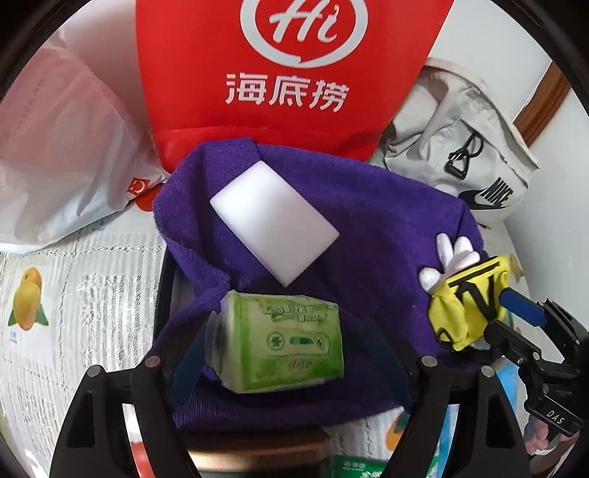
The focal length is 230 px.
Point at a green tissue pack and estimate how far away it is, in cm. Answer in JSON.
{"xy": [283, 353], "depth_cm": 10.0}
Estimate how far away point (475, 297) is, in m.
0.162
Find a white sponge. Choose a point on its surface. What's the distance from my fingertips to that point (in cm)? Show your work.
Where the fingertips would meet: at (290, 314), depth ≈ 13.1 cm
White sponge: at (274, 222), depth ≈ 14.6 cm
Forward = object depth - fingertip depth = 14.6 - 13.1 = 1.5 cm
Right of the fingertips ≈ -1.0 cm
Down from the fingertips ≈ -5.6 cm
Total distance = √(forward² + right² + down²) = √(1.5² + (-1.0)² + (-5.6)²) = 5.9 cm
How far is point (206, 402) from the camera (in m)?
0.099
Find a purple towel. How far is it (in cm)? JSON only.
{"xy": [368, 235], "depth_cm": 20.7}
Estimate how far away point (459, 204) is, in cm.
23.4
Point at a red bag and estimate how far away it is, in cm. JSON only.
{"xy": [290, 70], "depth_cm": 12.3}
